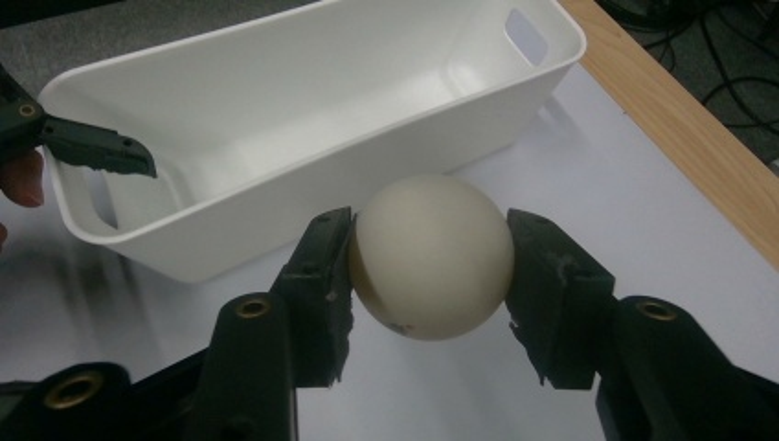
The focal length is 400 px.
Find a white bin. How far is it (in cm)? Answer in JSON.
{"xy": [276, 118], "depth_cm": 28.5}
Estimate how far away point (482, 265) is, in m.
0.09
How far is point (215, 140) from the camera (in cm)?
27.4
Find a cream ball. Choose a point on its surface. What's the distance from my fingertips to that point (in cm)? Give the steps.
Where the fingertips would meet: pixel (420, 243), depth ≈ 11.2 cm
Cream ball: pixel (429, 256), depth ≈ 8.4 cm
Ahead = object depth − fingertip depth = 8.4 − 11.2 = -2.8 cm
Right of the fingertips ≈ 0.0 cm
Down from the fingertips ≈ 0.1 cm
Straight-line distance = √(ahead² + right² + down²) = √((-2.8)² + 0.0² + 0.1²) = 2.8 cm
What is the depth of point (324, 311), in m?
0.07
